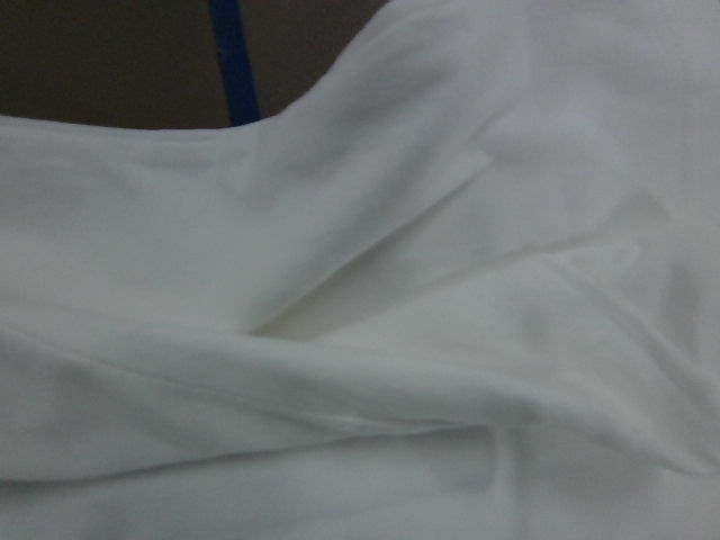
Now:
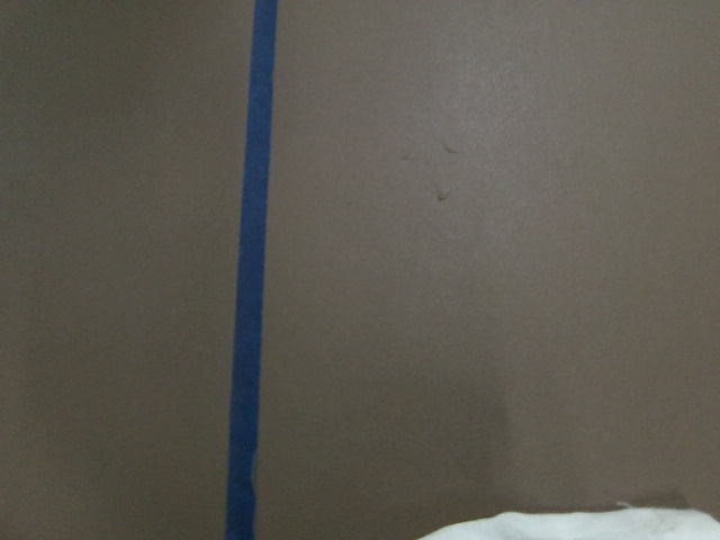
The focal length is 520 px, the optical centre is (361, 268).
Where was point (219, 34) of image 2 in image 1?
out of view
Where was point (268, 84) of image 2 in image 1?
out of view
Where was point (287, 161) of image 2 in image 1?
out of view
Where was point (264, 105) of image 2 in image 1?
out of view
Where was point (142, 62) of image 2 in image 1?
out of view
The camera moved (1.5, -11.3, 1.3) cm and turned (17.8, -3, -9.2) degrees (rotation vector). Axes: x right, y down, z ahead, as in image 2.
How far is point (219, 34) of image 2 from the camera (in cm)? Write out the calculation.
In image 1: out of view, so can't triangulate
Depth by eye ≈ 22.3 cm
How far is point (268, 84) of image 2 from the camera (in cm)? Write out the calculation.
In image 1: out of view, so can't triangulate
Depth by eye ≈ 21.8 cm
